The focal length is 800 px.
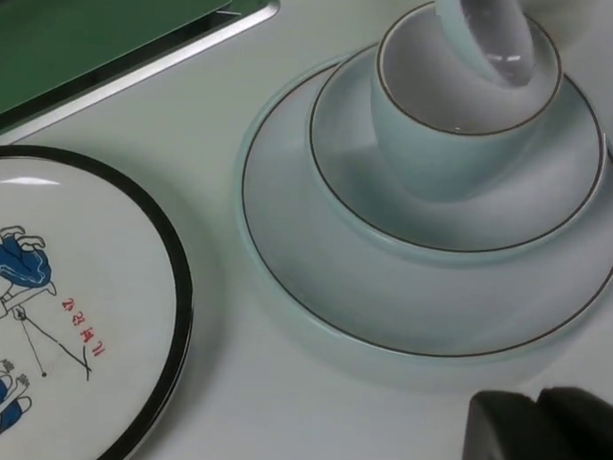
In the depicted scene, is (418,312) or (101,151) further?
(101,151)

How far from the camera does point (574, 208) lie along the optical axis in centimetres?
35.8

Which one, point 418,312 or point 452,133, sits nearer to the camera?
point 452,133

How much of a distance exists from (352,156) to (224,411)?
0.134m

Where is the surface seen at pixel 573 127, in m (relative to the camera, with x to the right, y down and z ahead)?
(0.118, -0.046, 0.378)

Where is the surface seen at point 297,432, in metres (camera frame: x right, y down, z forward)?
(-0.004, 0.087, 0.345)

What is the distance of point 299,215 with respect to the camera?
395mm

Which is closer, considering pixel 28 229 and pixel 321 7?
pixel 28 229

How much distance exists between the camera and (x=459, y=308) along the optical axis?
37.1cm

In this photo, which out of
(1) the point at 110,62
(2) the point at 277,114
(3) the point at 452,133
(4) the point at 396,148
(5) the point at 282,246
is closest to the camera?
(3) the point at 452,133

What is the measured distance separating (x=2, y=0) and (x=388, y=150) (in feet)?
0.885

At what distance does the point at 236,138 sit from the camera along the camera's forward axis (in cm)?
43.1

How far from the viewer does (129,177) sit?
38.4cm

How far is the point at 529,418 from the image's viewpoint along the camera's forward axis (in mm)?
109

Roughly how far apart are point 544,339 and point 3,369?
23.7 centimetres

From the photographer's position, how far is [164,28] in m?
0.470

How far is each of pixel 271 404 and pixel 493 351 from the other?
0.321 ft

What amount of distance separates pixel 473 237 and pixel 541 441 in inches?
11.19

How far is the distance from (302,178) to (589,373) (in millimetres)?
157

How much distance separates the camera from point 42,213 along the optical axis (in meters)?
0.389

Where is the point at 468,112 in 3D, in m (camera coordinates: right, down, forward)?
(0.066, -0.048, 0.342)

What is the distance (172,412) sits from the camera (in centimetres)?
34.7

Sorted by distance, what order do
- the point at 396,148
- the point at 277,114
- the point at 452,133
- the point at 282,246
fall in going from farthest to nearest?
the point at 277,114
the point at 282,246
the point at 396,148
the point at 452,133
